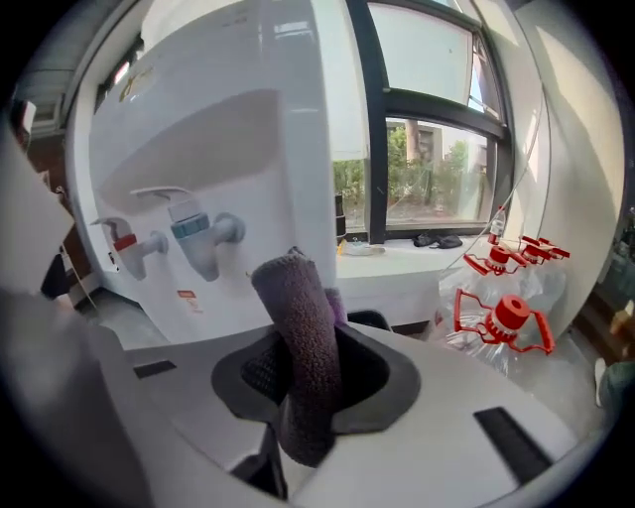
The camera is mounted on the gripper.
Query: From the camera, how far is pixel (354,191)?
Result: 0.706 meters
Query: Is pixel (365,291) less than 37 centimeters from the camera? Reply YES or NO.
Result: NO
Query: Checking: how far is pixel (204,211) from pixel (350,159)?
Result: 0.701 meters
